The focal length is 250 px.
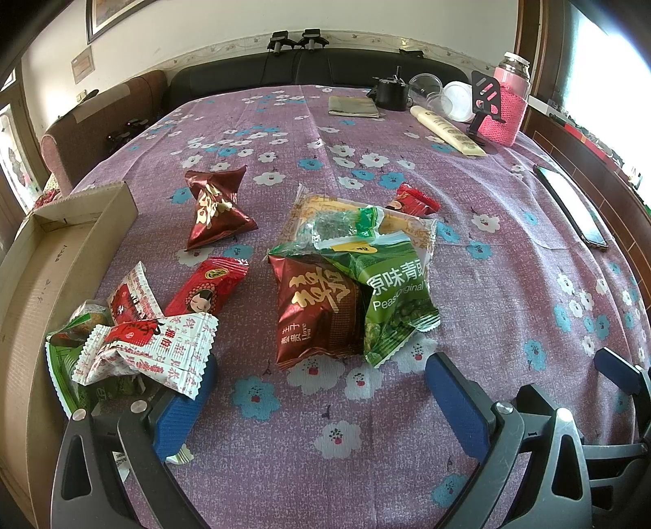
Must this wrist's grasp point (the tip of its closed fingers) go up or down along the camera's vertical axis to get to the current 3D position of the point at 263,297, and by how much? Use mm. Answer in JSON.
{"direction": "up", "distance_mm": 25}

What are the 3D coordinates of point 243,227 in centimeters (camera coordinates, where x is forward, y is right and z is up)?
(16.0, -5.3, 3.6)

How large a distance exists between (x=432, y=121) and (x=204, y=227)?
343 mm

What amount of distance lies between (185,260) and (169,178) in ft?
0.46

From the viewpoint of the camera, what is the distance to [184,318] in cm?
9.4

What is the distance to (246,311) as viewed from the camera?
13.0cm

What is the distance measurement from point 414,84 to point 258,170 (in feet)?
1.22

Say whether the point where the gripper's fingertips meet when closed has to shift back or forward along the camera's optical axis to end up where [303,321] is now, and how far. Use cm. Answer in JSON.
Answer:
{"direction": "back", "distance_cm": 3.5}

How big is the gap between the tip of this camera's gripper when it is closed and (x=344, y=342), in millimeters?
32

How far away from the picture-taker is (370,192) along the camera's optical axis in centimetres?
19.3

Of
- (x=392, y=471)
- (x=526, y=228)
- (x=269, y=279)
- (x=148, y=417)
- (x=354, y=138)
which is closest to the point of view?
(x=148, y=417)

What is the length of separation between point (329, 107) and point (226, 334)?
0.38 meters

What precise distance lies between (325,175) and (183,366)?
18.3 cm

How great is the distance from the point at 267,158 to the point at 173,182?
0.333 feet

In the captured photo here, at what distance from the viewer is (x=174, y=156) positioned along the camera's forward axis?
251 mm

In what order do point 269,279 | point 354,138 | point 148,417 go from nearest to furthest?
point 148,417
point 269,279
point 354,138

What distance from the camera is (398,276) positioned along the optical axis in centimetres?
9.8

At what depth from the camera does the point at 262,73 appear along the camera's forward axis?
97.8 centimetres

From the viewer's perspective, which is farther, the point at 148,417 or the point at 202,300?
the point at 202,300

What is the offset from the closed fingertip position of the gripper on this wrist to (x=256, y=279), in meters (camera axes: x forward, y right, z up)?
(0.012, -0.038, 0.035)

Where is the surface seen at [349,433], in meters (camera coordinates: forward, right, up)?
(0.094, 0.012, -0.067)

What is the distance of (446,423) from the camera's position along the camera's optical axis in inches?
3.68

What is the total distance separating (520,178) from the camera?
0.758 feet

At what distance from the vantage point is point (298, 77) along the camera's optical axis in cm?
99.0

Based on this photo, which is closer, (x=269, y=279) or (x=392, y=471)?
(x=392, y=471)

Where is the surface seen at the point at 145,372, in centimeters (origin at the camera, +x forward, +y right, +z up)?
(7.6, -7.0, -3.6)
